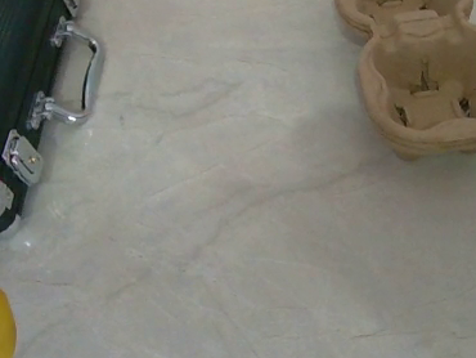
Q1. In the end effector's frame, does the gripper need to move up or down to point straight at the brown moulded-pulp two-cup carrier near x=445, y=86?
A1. down

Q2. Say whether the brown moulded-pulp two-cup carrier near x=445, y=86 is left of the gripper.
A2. no

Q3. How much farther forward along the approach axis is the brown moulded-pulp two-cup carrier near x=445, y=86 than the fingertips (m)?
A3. 0.289 m

